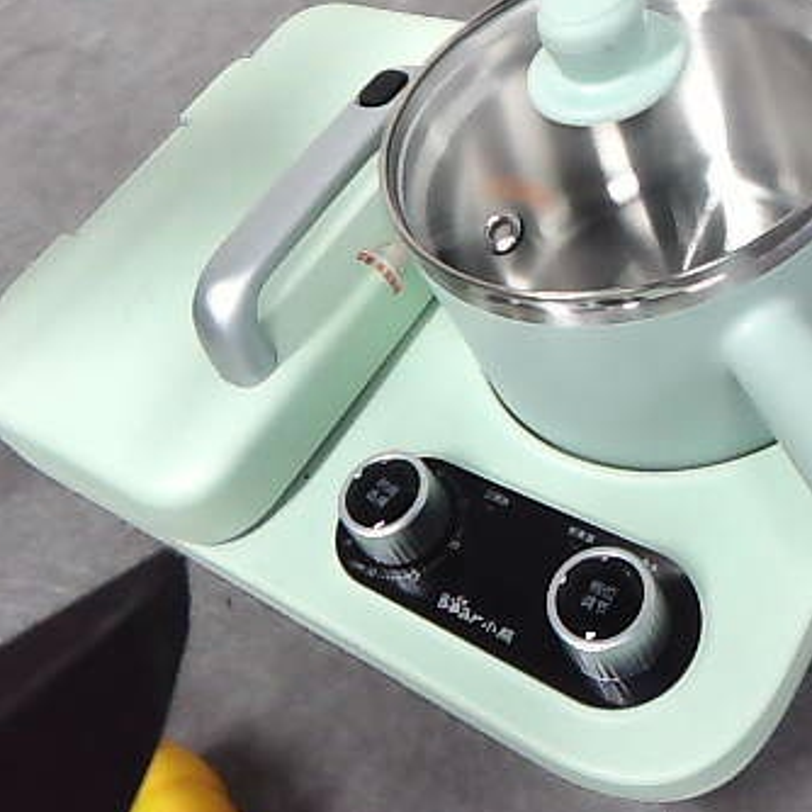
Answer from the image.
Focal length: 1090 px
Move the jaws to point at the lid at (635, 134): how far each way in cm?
Adjust 3.2 cm to the right and 0.8 cm up.
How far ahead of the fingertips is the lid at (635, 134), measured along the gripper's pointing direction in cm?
20.9 cm.
